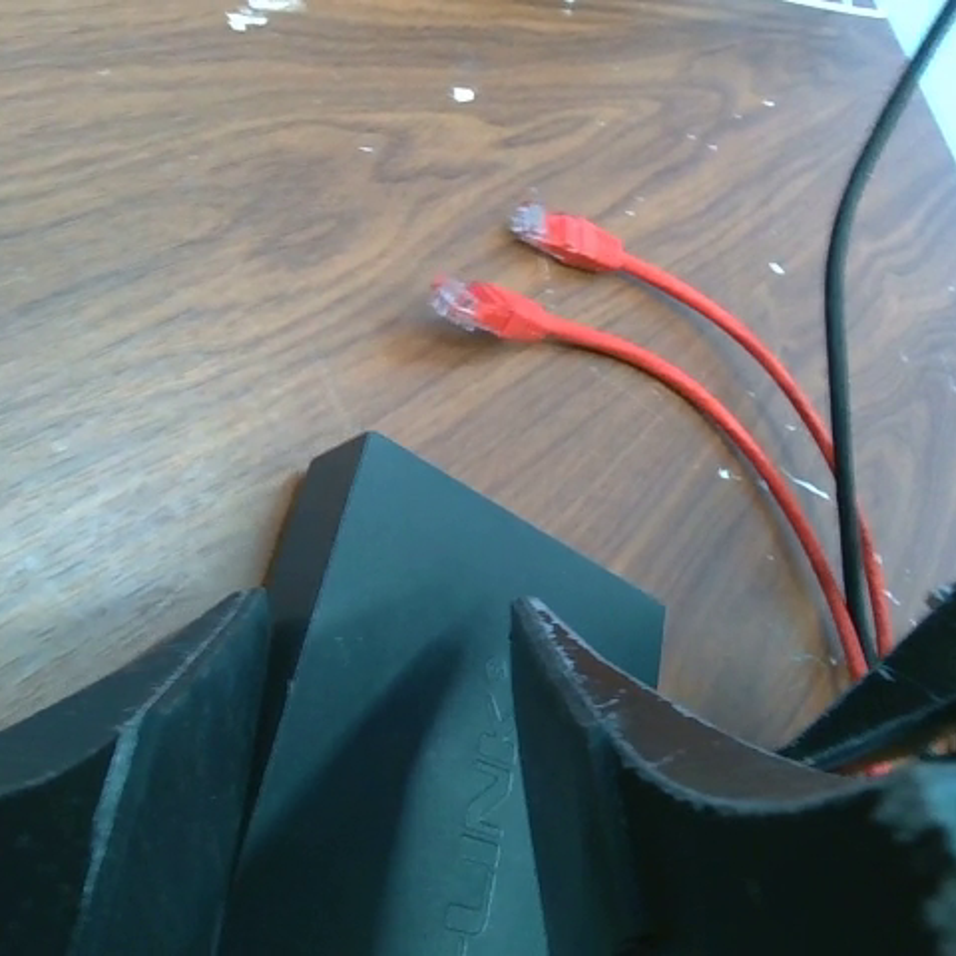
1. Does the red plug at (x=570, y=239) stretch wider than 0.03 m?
No
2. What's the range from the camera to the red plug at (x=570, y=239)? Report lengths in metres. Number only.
0.25
